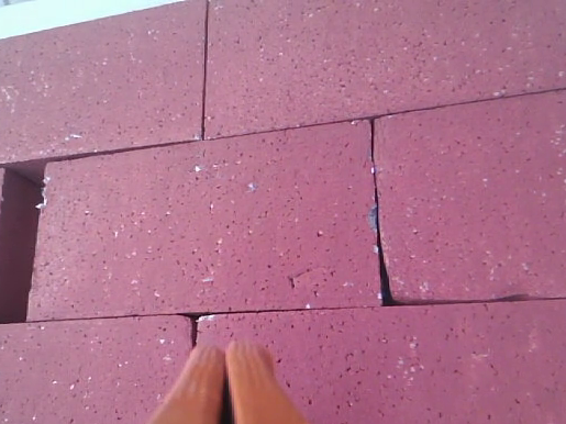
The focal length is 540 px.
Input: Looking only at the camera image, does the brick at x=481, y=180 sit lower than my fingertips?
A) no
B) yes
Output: A)
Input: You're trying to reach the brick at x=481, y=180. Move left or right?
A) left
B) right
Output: B)
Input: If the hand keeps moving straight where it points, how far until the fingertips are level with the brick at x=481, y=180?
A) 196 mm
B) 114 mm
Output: A)
